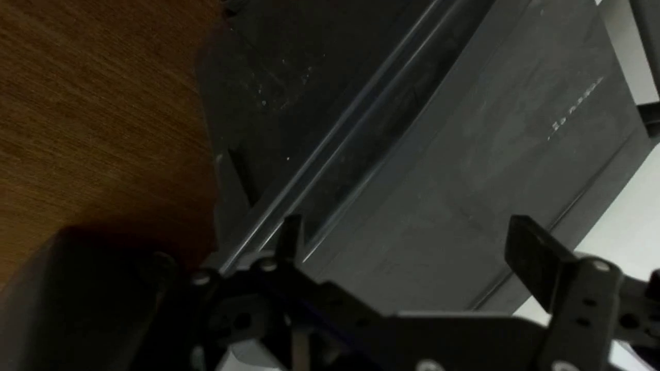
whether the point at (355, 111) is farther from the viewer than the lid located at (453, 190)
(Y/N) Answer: N
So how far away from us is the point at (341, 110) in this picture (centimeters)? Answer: 37.0 cm
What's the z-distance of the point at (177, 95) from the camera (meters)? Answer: 1.316 m
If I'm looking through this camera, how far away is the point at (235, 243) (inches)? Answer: 15.2 in
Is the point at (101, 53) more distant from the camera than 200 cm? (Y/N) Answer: N
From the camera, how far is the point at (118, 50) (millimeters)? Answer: 1178 mm
